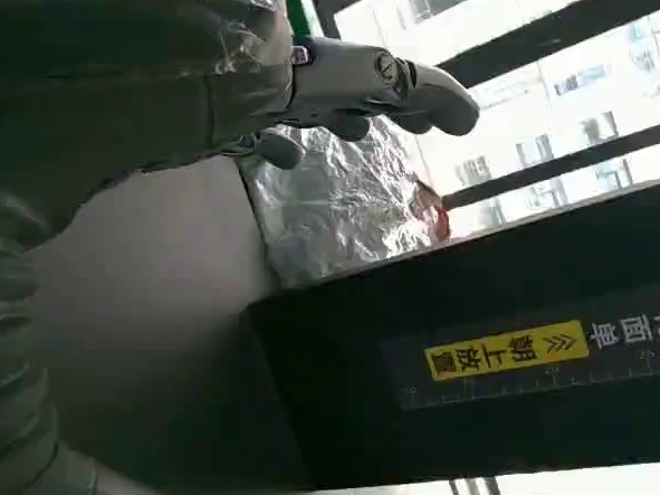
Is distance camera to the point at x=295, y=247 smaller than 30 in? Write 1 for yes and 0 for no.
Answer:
1
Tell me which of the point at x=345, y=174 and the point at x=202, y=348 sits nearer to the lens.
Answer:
the point at x=202, y=348
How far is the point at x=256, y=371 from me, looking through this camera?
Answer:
12.5 in
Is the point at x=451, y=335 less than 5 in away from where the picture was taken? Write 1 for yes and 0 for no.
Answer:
0
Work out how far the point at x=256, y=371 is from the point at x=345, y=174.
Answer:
7.9 in
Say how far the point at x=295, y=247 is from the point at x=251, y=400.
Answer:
4.8 in
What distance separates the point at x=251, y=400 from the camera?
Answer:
12.1 in
